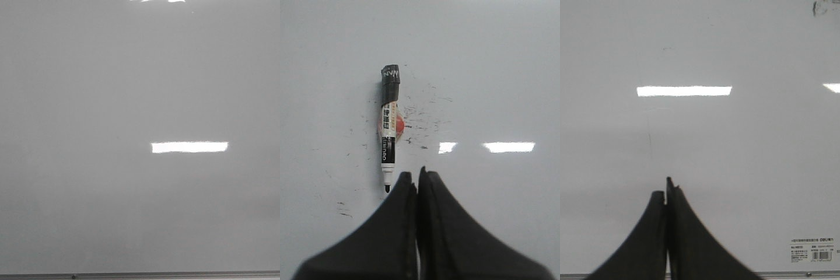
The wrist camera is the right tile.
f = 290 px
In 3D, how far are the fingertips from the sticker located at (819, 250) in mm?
304mm
